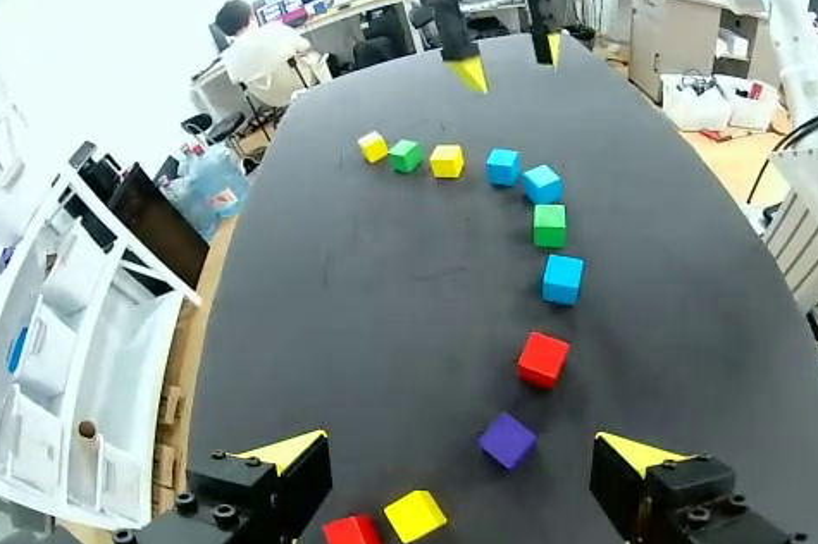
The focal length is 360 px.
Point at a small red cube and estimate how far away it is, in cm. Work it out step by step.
Position in the image: (543, 353)
Edge pixels: (533, 382), (551, 337)
Size in the image = √((551 − 533)² + (382 − 337)²) = 48 px
Physical size ≈ 3.6 cm
Depth = focal length × physical size / size in the image = 360 × 3.6 / 48 = 27.0 cm
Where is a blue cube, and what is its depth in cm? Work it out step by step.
Position in the image: (563, 272)
Edge pixels: (557, 303), (567, 256)
Size in the image = √((567 − 557)² + (303 − 256)²) = 48 px
Physical size ≈ 4.2 cm
Depth = focal length × physical size / size in the image = 360 × 4.2 / 48 = 31.5 cm
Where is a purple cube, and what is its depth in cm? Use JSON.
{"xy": [505, 439], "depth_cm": 23.6}
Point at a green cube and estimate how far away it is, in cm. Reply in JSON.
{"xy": [548, 216], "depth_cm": 33.1}
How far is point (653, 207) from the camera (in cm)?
35.3
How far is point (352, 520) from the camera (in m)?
0.222
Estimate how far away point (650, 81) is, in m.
1.648
